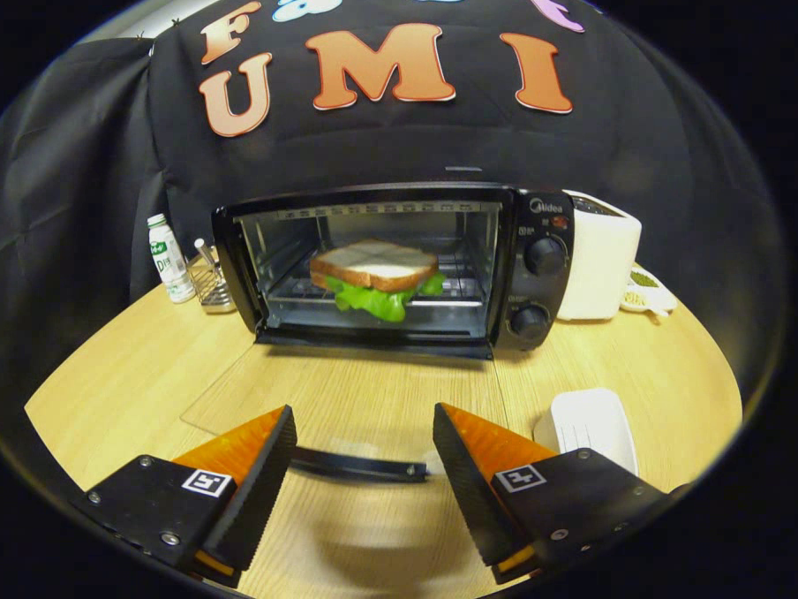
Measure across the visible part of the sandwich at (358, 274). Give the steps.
Actual size ≈ 12.8 cm
Endpoints: (310, 264), (440, 293)
Size in pixels = √((440 − 310)² + (293 − 264)²) = 133 px
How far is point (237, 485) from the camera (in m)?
0.067
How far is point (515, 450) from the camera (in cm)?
8.4
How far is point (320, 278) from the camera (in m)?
0.278
